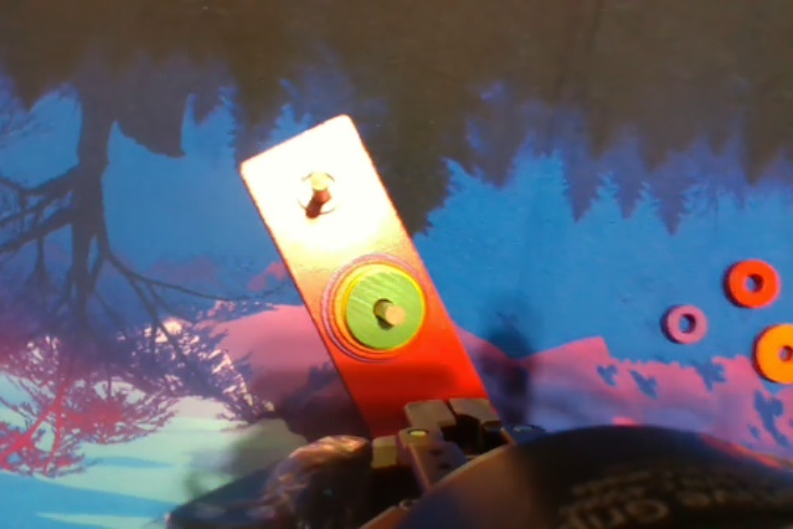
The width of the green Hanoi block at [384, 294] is 3 cm.
